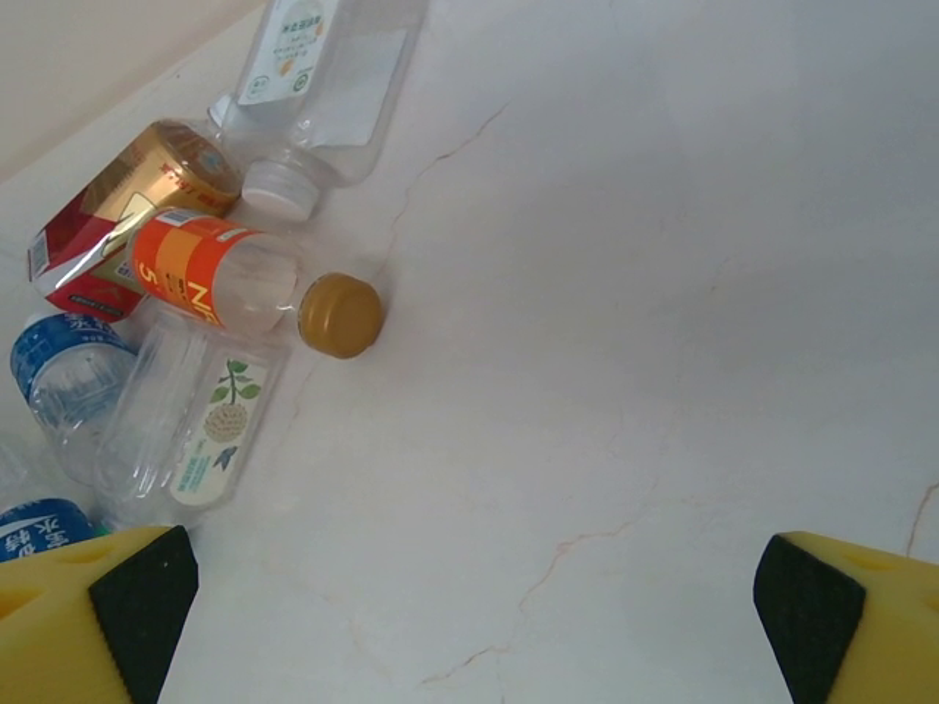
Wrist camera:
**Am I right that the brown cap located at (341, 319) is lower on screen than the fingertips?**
No.

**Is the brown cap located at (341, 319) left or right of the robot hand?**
Hmm, left.

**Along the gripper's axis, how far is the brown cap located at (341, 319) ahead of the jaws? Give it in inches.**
That'd be 7.1 in.

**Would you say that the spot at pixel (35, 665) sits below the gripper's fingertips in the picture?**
Yes.

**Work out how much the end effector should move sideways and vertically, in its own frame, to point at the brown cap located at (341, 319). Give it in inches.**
Move the gripper 2.4 in left and 1.4 in down.

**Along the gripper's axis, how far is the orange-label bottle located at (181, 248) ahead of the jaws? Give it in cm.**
Roughly 22.7 cm.

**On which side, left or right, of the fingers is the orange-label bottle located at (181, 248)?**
That's left.

